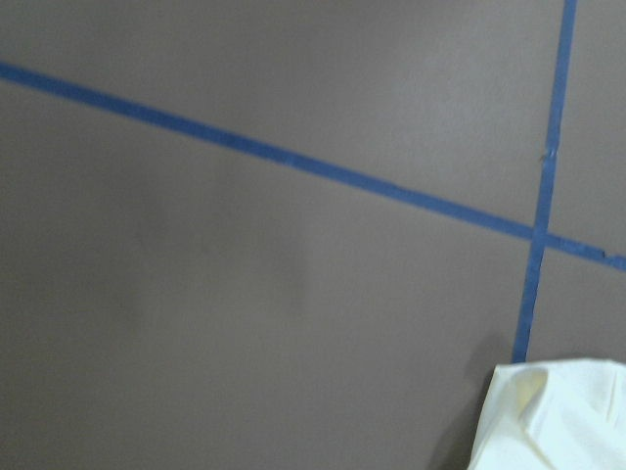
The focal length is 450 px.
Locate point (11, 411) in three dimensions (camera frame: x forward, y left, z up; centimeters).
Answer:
(22.3, 14.9, -8.6)

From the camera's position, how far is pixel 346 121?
27.6 cm

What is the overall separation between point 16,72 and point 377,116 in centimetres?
20.5

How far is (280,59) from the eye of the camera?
0.909ft

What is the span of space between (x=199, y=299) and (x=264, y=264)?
1.57 inches

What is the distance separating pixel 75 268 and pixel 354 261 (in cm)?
15.0

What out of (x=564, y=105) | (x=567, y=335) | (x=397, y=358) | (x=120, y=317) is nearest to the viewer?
(x=120, y=317)

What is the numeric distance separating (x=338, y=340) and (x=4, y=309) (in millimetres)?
174

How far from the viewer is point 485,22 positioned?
0.308 metres

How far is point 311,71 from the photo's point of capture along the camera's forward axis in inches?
10.99

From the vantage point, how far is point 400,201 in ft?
0.895

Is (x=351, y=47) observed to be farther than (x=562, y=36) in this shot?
No

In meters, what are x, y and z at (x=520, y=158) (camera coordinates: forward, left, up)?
(0.294, -0.134, 0.051)

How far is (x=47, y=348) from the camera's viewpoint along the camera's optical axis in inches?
9.08

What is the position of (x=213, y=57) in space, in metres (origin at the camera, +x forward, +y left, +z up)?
(0.269, 0.059, 0.107)

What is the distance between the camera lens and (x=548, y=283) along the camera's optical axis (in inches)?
11.24

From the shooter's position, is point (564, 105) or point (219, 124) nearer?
point (219, 124)

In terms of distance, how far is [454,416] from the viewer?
0.261 meters

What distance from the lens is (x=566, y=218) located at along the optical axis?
294 mm

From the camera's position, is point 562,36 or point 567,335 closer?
point 567,335

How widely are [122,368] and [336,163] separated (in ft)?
0.534

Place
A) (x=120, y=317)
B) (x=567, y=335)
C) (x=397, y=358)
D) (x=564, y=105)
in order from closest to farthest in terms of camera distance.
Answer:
(x=120, y=317)
(x=397, y=358)
(x=567, y=335)
(x=564, y=105)

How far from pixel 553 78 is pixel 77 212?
12.32 inches
